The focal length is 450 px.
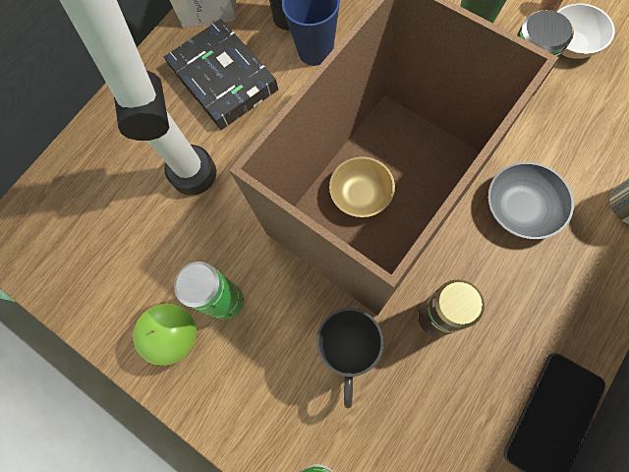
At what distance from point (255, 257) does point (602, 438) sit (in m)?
0.489

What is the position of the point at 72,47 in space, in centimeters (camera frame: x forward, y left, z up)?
(84.0, 45.7, 35.5)

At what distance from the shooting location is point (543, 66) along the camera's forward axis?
0.460 meters

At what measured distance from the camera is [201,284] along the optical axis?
0.507 meters

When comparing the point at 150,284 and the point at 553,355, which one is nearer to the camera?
the point at 553,355

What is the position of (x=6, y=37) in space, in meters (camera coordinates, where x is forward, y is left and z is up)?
(0.730, 0.505, 0.325)

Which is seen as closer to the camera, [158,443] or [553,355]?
[553,355]

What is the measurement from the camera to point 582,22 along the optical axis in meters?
0.713

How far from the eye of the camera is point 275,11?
727mm

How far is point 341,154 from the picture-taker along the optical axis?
27.03 inches

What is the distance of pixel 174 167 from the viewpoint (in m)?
0.626

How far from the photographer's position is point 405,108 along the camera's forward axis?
0.702m

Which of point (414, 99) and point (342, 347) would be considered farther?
point (414, 99)

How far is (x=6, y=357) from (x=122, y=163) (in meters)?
0.327

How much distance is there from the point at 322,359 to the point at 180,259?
28.1 cm

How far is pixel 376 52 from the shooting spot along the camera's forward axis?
57.5cm

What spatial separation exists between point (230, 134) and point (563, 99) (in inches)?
20.63
